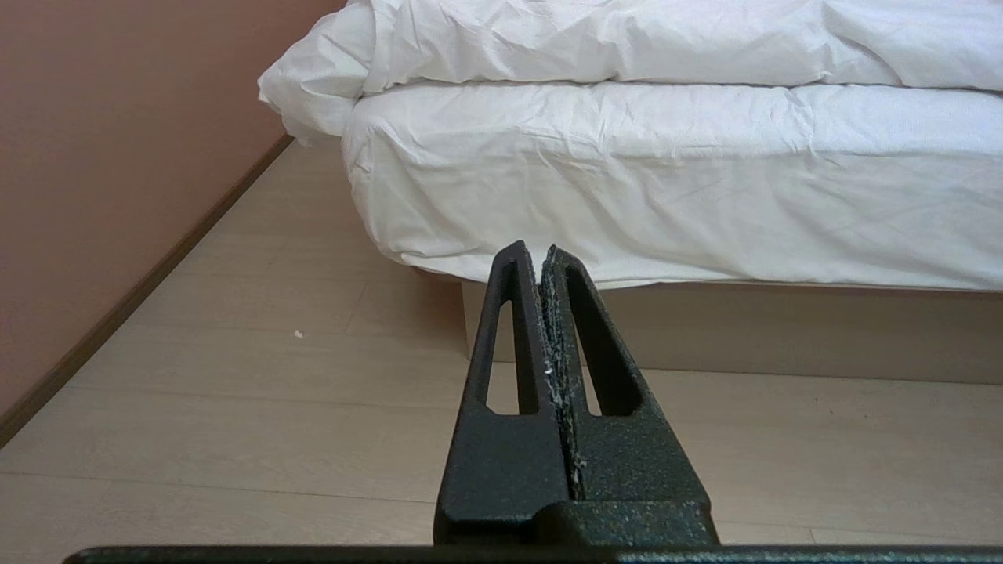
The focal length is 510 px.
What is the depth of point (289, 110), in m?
0.82
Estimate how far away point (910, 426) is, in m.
0.97
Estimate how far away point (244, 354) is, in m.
1.14
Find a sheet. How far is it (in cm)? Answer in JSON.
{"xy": [827, 185], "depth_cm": 72.1}
